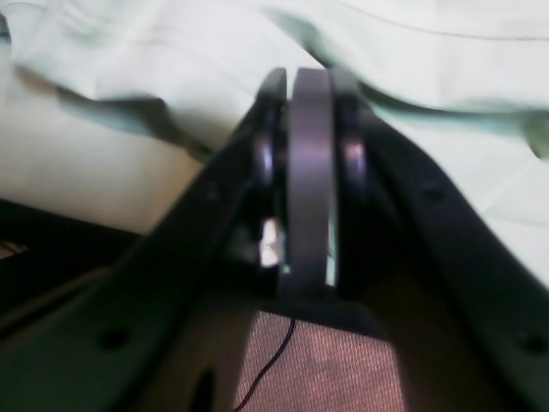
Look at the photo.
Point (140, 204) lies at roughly 0.216 metres from the camera.
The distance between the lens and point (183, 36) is 0.192 metres.
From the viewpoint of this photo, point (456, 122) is 0.198 metres away.
